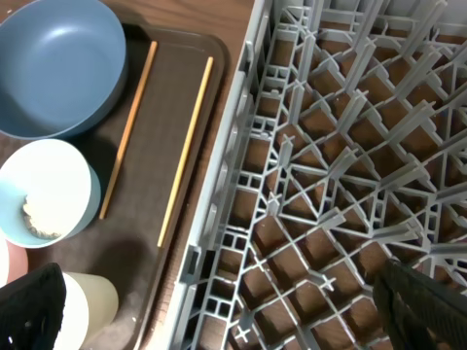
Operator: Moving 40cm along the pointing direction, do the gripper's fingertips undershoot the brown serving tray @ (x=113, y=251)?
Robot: No
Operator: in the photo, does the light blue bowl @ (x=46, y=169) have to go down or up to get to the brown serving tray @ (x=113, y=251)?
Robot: Down
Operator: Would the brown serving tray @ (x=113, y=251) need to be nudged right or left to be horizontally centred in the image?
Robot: Right
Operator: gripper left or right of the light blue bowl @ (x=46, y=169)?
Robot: Right
